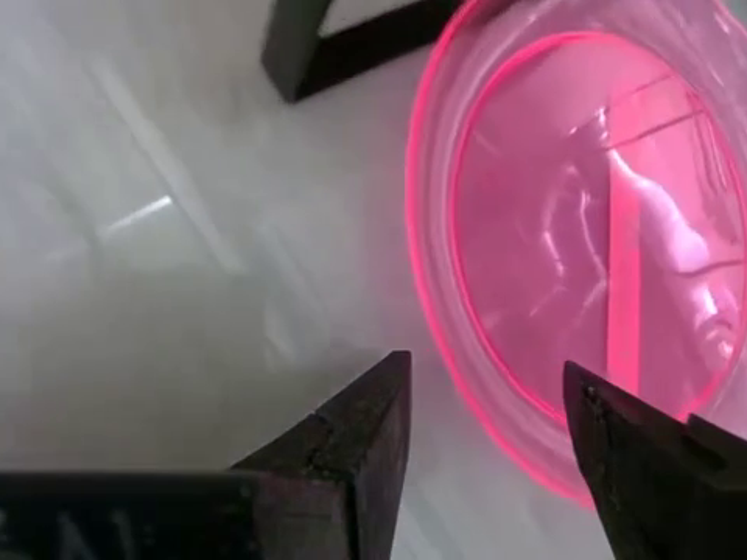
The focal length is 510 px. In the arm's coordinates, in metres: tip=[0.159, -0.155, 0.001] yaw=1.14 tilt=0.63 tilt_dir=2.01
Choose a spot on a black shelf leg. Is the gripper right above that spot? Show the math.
Black shelf leg: pixel (340, 44)
Going straight down, the gripper lands at: (456, 365)
Error right in the image ≈ -0.030 m
Error up in the image ≈ 0.072 m
Image right, in the arm's axes = (cos(yaw), sin(yaw)) = (cos(1.14), sin(1.14)) = (0.418, 0.909)
Image up, in the arm's axes = (-sin(yaw), cos(yaw)) = (-0.909, 0.418)
Move = error right × image right + error up × image up = -0.030 × (0.418, 0.909) + 0.072 × (-0.909, 0.418) = (-0.078, 0.003) m
Goal = tip + move = (0.159, -0.155) + (-0.078, 0.003) = (0.081, -0.152) m
Length of the move = √((-0.078)² + 0.003²) = 0.078 m
Lined up (within 0.02 m)? 0.078 ≥ 0.02, so no
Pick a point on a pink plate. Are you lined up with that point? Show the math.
Pink plate: pixel (634, 234)
Going straight down, the gripper lands at: (456, 365)
Error right in the image ≈ 0.060 m
Error up in the image ≈ 0.037 m
Image right, in the arm's axes = (cos(yaw), sin(yaw)) = (cos(1.14), sin(1.14)) = (0.418, 0.909)
Image up, in the arm's axes = (-sin(yaw), cos(yaw)) = (-0.909, 0.418)
Move = error right × image right + error up × image up = 0.060 × (0.418, 0.909) + 0.037 × (-0.909, 0.418) = (-0.009, 0.070) m
Goal = tip + move = (0.159, -0.155) + (-0.009, 0.070) = (0.150, -0.085) m
Length of the move = √((-0.009)² + 0.070²) = 0.071 m
Lined up (within 0.02 m)? 0.071 ≥ 0.02, so no
